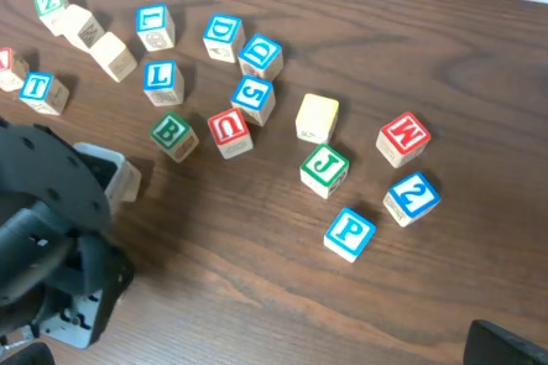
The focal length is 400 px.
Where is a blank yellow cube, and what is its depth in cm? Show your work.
Position in the image: (317, 118)
Endpoints: (309, 141), (323, 98)
Size in pixels = √((323 − 309)² + (141 − 98)²) = 45 px
True size ≈ 3.9 cm
Depth = focal length × true size / size in pixels = 400 × 3.9 / 45 = 34.7 cm
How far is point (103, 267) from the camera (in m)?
0.25
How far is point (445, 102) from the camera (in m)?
0.36
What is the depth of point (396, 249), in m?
0.34
